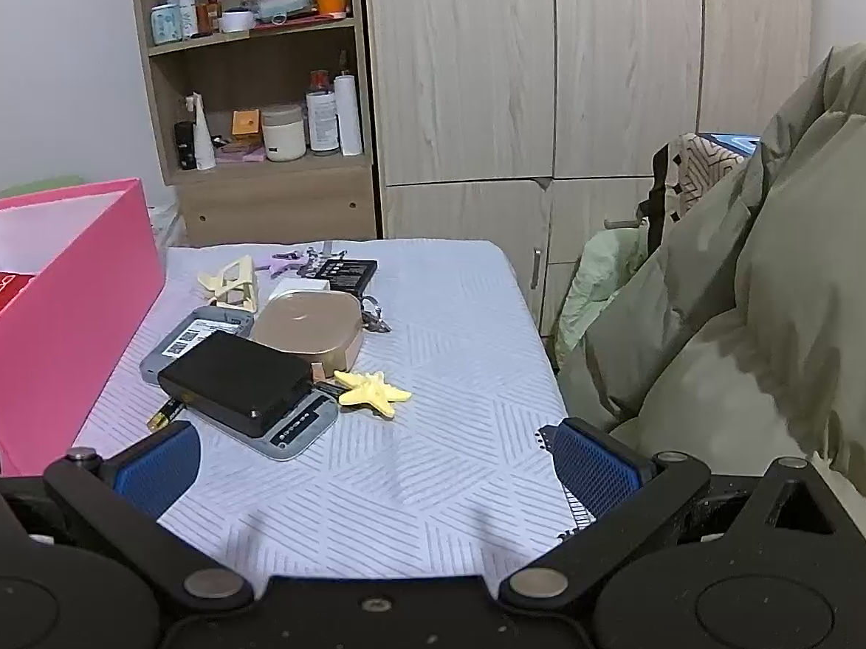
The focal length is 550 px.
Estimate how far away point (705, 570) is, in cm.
5.3
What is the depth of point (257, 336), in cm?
36.6
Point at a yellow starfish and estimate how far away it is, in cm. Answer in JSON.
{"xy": [374, 391], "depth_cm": 32.9}
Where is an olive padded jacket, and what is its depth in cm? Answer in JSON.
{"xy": [781, 324], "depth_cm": 28.1}
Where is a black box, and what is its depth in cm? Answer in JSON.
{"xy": [234, 380], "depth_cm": 32.0}
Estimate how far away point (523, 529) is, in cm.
24.8
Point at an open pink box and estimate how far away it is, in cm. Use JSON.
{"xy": [5, 352], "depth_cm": 25.0}
